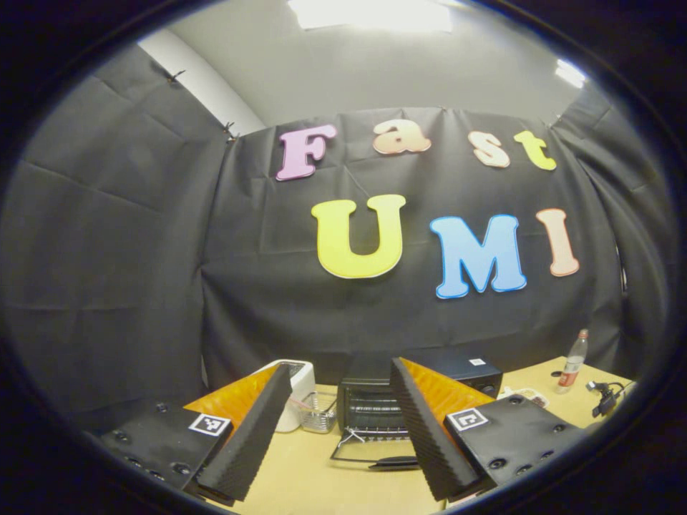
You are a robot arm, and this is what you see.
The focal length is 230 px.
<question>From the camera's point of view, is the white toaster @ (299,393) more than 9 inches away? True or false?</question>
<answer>true</answer>
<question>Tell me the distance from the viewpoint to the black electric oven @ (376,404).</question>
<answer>The depth is 18 inches.</answer>
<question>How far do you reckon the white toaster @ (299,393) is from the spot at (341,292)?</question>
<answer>I'd say 16 inches.</answer>
